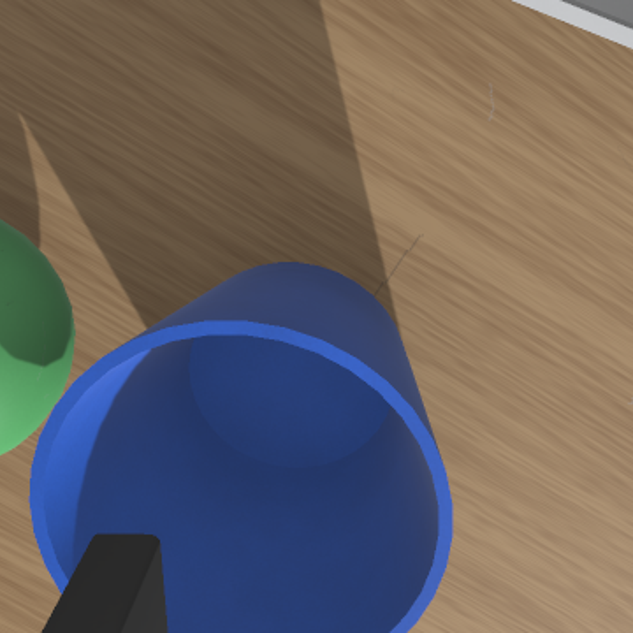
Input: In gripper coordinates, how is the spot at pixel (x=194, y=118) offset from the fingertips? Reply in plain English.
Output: The spot at pixel (x=194, y=118) is 7.3cm to the left, 2.2cm up and 18.2cm forward.
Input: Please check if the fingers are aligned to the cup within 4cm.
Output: No.
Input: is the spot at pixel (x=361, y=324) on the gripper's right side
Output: No.
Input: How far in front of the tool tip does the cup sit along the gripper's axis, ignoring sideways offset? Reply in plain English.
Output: 17.7cm.
